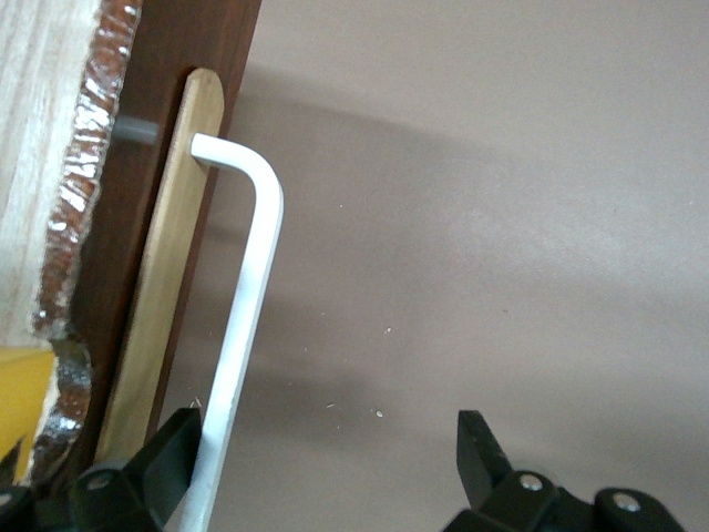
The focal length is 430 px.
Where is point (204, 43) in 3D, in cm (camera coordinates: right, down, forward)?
(-5.1, -7.5, 14.1)

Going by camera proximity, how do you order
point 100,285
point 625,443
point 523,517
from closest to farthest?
point 523,517, point 100,285, point 625,443

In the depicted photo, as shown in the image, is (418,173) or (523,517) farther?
(418,173)

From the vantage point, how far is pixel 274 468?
0.924ft

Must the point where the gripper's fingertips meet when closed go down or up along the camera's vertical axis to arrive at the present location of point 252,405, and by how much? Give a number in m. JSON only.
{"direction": "down", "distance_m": 0.027}

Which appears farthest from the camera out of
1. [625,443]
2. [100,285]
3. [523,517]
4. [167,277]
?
[625,443]

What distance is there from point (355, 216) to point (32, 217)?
0.19 m

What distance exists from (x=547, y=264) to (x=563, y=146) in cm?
7.7

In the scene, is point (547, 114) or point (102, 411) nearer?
point (102, 411)

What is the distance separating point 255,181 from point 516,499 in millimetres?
113

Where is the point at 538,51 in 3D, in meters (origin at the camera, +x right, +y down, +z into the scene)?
(0.118, -0.144, 0.279)

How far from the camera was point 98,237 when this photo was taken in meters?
0.11

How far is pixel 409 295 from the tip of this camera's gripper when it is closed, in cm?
13.2

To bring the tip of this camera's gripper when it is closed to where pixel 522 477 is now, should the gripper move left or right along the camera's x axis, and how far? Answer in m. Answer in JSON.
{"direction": "right", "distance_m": 0.052}

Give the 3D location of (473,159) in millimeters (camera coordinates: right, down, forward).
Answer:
(75, -73, 280)

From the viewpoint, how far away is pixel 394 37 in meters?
0.28

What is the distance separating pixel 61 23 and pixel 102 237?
5.7 centimetres

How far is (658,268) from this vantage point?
0.27 meters

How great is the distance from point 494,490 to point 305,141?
9.38 inches

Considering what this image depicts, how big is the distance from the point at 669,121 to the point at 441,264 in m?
0.17

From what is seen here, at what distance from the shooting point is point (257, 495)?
0.28 m

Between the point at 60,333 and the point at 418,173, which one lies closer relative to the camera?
the point at 60,333

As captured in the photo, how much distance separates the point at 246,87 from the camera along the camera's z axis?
0.941ft

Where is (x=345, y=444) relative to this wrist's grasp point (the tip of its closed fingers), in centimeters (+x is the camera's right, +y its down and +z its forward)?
(0.2, 5.2, 11.6)

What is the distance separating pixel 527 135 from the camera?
0.914 feet

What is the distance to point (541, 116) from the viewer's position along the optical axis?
278 millimetres

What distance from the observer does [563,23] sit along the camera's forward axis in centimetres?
27.8
